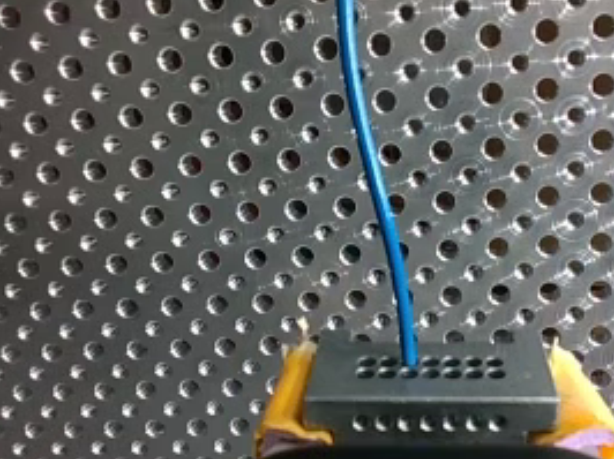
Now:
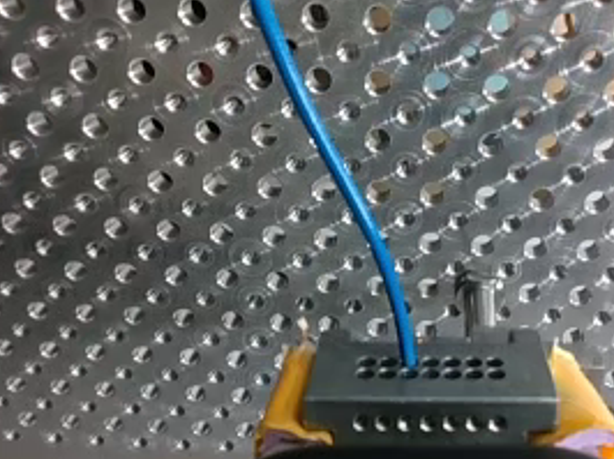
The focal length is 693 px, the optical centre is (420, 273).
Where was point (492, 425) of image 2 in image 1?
moved
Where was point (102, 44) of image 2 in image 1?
out of view
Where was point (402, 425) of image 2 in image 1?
moved
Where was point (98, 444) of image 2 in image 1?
out of view
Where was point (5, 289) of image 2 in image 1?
out of view
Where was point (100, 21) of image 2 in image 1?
out of view
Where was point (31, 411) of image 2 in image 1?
out of view
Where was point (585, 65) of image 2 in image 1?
out of view
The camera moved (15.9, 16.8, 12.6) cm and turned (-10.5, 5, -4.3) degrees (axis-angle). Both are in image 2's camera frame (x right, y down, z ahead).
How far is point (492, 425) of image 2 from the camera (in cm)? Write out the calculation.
In image 1: it moved, so can't triangulate
Depth ≈ 11.2 cm
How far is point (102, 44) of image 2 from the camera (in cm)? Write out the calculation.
In image 1: out of view, so can't triangulate
Depth ≈ 23.4 cm
